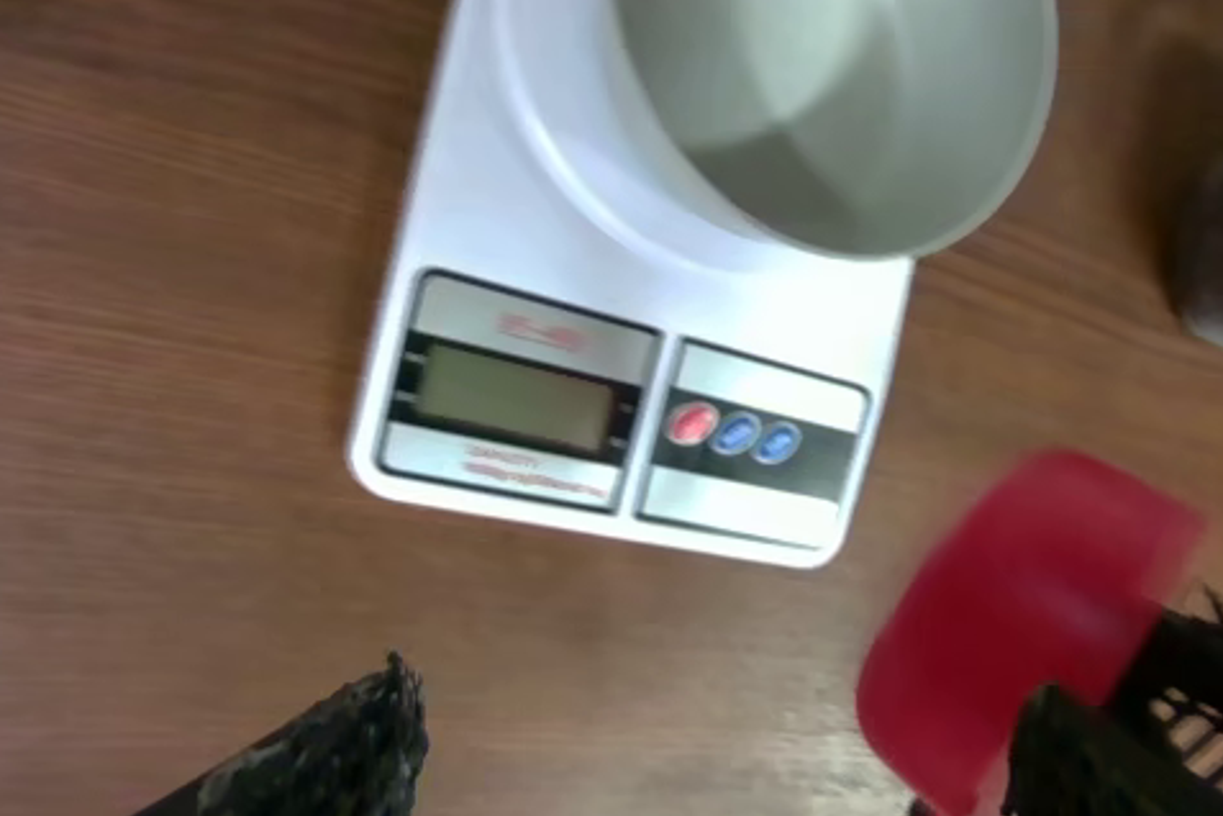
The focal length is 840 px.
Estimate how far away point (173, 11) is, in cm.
20.8
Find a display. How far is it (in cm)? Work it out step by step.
Position in the image: (501, 393)
Endpoints: (424, 378), (609, 419)
Size in pixels = √((609 - 424)² + (419 - 378)²) = 189 px
True size ≈ 5.1 cm
Depth = focal length × true size / size in pixels = 840 × 5.1 / 189 = 22.7 cm
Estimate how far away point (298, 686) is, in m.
0.227
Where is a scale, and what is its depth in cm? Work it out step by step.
Position in the image: (632, 360)
Endpoints: (403, 211), (898, 324)
Size in pixels = √((898 - 403)² + (324 - 211)²) = 508 px
True size ≈ 15.2 cm
Depth = focal length × true size / size in pixels = 840 × 15.2 / 508 = 25.1 cm
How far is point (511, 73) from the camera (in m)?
0.208
